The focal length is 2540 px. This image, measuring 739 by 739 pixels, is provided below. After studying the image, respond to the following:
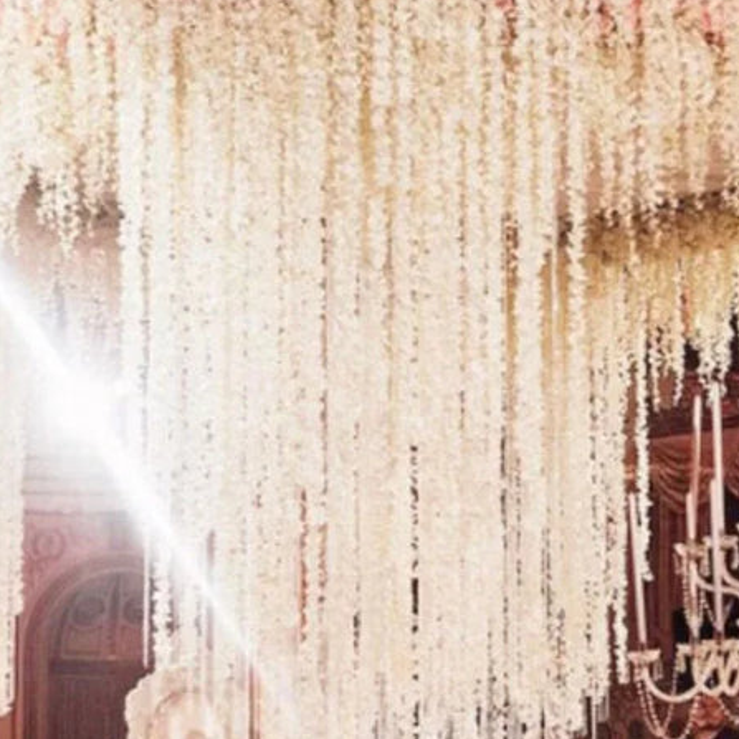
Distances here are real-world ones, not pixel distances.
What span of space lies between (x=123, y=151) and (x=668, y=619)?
8.95 meters

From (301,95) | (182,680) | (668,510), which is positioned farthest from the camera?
(668,510)

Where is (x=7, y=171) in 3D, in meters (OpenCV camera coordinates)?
(-1.12, -0.61, 7.88)

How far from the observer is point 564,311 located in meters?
10.0

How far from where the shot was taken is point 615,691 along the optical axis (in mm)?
15813

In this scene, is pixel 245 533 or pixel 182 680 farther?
pixel 182 680

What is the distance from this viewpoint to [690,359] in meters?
15.4

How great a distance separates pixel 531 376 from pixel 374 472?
0.67 metres

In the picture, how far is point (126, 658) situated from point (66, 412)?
212cm

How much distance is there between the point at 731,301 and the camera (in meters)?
9.78

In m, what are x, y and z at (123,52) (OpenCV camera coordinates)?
(-0.69, -0.89, 7.14)

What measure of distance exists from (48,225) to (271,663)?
81.7 inches

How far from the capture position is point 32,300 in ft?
29.8

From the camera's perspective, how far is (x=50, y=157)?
812cm

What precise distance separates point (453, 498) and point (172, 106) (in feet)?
4.83

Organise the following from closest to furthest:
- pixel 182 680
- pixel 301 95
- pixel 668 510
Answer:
pixel 301 95 → pixel 182 680 → pixel 668 510

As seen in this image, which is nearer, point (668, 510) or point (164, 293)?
point (164, 293)

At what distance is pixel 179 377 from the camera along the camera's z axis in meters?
7.78

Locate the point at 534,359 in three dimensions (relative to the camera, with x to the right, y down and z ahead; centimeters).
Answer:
(51, -3, 779)

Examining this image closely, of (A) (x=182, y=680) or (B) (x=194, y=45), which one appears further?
(A) (x=182, y=680)

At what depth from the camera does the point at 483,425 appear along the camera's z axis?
754 centimetres

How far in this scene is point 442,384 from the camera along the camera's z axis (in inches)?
295

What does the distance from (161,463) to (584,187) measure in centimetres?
171
